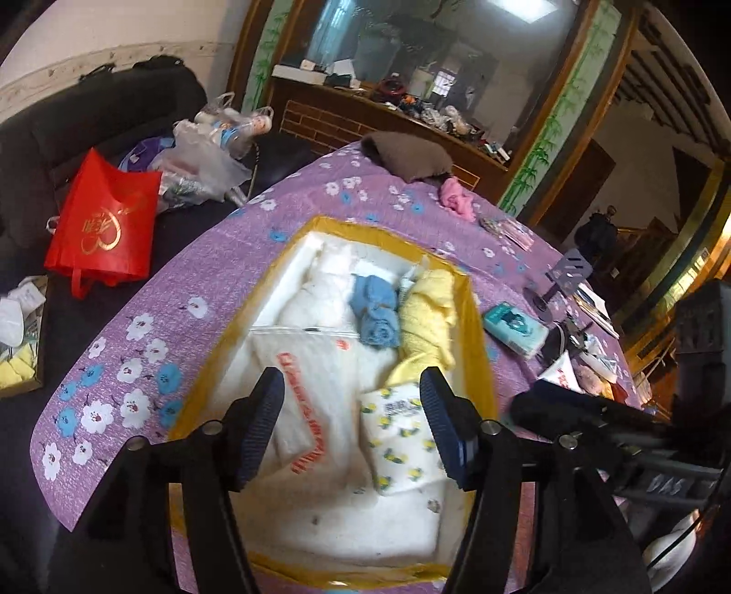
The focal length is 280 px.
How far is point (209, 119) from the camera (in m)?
0.83
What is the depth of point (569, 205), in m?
3.44
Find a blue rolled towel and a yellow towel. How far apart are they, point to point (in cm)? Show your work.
Blue rolled towel: at (377, 310), depth ≈ 22.3 cm
Yellow towel: at (429, 315), depth ≈ 22.5 cm
Gap across the image ≈ 4.3 cm
Depth gap = 22.5 - 22.3 = 0.2 cm
Distance = √(gap across the image² + depth gap²) = √(4.3² + 0.2²) = 4.3 cm
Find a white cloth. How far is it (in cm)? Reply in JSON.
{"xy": [315, 296], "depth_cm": 21.4}
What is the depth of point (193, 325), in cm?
18.6
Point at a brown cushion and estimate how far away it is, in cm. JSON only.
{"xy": [407, 155], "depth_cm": 53.6}
